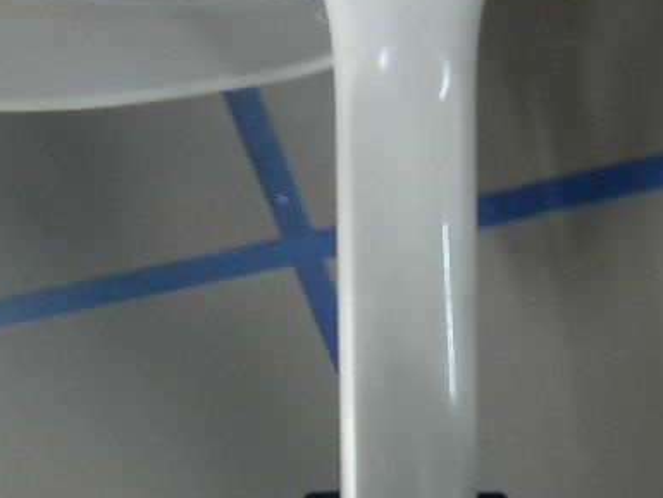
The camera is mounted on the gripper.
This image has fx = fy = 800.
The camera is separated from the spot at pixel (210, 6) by 18 centimetres.
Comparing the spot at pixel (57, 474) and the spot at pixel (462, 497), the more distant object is the spot at pixel (57, 474).
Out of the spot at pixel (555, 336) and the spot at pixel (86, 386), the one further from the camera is the spot at pixel (86, 386).
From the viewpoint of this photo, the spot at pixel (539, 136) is 20 centimetres away.
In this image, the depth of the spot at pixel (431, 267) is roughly 12 centimetres.
